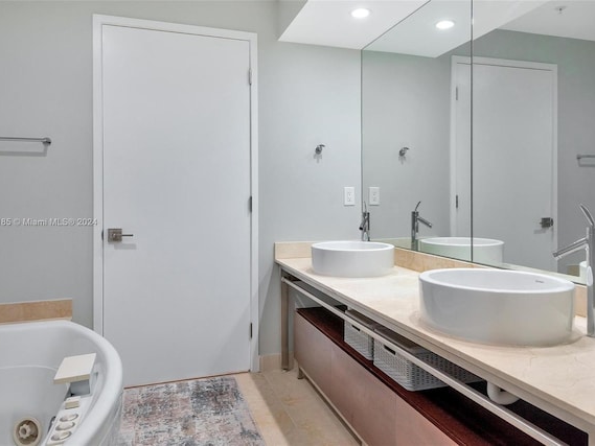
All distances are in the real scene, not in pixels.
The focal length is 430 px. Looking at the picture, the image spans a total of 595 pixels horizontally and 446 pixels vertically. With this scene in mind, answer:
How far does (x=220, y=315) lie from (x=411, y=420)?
4.87 feet

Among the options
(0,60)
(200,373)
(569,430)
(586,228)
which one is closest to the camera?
(569,430)

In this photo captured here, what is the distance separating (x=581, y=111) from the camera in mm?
1369

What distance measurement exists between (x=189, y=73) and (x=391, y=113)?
1208 mm

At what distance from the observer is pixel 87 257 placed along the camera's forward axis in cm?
234

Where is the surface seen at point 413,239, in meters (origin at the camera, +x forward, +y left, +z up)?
(2.38, -0.65, -0.09)

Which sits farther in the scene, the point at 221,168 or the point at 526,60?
the point at 221,168

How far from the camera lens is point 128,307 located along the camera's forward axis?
240 cm

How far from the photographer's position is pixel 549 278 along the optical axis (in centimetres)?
133

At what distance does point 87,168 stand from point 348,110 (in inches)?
63.9

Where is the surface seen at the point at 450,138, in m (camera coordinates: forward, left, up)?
(2.05, -0.73, 0.41)

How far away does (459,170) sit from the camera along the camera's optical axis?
199cm

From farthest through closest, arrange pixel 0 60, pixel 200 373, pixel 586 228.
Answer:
pixel 200 373
pixel 0 60
pixel 586 228

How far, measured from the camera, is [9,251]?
2.21 metres

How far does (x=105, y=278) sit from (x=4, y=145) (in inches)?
33.1

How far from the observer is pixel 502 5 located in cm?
169

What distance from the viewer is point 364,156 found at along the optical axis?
9.30 feet

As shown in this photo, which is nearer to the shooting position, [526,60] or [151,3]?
[526,60]

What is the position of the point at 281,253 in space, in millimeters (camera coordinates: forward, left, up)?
(2692, 99, -191)

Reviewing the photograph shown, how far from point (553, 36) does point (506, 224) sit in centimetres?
69

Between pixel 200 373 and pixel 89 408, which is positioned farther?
pixel 200 373

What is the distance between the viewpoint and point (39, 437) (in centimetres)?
176

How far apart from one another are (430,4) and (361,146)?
95 cm
